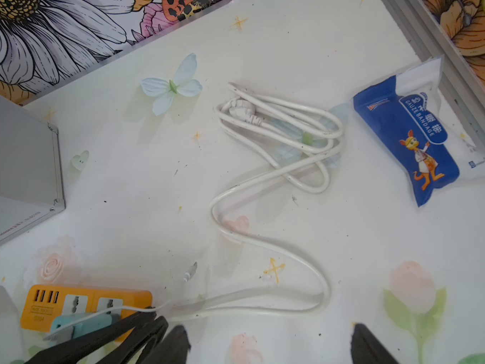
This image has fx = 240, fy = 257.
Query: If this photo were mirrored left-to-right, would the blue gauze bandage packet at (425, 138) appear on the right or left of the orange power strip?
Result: Left
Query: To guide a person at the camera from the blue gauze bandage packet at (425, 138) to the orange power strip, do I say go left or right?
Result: Left
